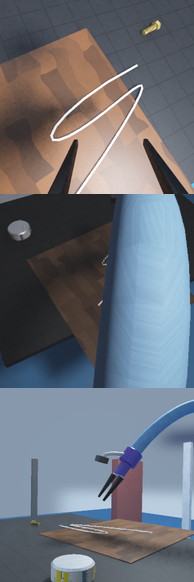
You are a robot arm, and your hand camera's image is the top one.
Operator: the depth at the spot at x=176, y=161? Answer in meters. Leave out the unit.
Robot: 0.257
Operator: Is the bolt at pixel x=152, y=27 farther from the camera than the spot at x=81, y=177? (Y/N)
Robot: Y
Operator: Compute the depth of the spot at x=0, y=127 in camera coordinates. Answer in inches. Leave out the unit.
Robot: 9.2
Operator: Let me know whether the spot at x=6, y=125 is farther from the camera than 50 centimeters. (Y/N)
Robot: N
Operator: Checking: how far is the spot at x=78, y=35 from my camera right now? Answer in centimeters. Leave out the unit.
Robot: 29.6
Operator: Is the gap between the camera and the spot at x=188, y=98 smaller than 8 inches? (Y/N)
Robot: N
